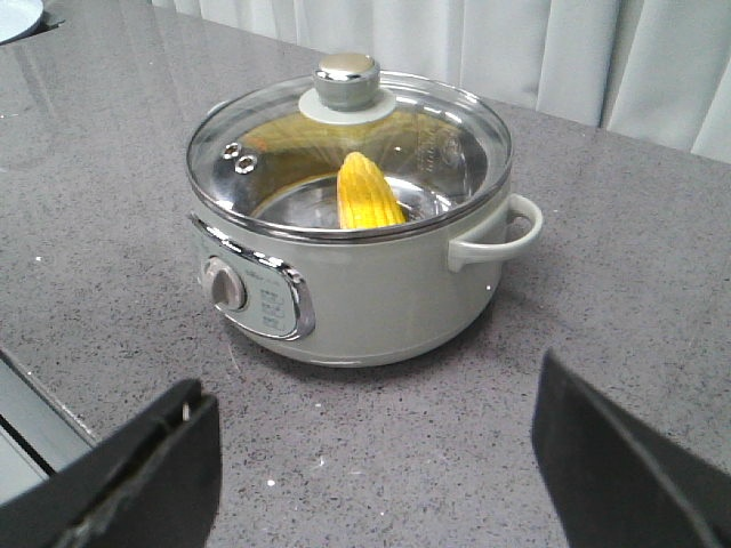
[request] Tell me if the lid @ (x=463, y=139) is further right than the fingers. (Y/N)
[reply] Y.
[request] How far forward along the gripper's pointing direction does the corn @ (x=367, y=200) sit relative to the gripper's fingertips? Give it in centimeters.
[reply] 32.6 centimeters more.
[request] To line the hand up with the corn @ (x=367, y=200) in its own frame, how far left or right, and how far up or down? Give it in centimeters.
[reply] Go 0.1 centimeters left and 3.8 centimeters down.
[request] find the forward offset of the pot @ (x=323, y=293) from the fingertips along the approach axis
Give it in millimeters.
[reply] Something like 225 millimeters.
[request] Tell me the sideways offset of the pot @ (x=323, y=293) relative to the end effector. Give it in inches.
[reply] 1.1 inches left or so.
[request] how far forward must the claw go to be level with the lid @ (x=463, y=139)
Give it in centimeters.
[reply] I'd say 36.2 centimeters.
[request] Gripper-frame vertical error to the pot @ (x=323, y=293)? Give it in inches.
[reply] Move 2.8 inches down.
